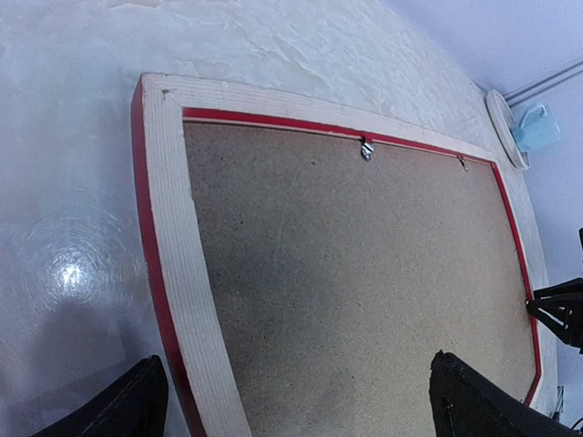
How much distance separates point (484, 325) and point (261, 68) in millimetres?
266

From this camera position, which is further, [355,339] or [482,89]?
[482,89]

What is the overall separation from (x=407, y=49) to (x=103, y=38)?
349mm

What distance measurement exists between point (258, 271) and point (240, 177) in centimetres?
4.0

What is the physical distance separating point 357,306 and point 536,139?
0.657 m

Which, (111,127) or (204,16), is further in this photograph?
(204,16)

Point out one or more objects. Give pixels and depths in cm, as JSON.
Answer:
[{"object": "board", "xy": [346, 274], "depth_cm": 15.5}]

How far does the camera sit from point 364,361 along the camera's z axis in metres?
0.145

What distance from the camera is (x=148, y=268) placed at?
0.105m

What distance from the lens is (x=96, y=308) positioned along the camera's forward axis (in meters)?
0.092

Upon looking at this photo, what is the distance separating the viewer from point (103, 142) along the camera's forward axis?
109 mm

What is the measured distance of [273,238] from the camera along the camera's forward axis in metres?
0.135

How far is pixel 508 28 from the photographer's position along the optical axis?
0.428 meters

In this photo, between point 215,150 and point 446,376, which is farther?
point 215,150

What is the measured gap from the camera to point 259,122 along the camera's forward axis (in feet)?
0.477

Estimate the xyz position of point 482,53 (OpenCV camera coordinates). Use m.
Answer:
(0.376, -0.329, 0.502)

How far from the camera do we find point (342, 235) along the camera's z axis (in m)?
0.161

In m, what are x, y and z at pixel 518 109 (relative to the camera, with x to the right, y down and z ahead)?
(0.570, -0.276, 0.640)
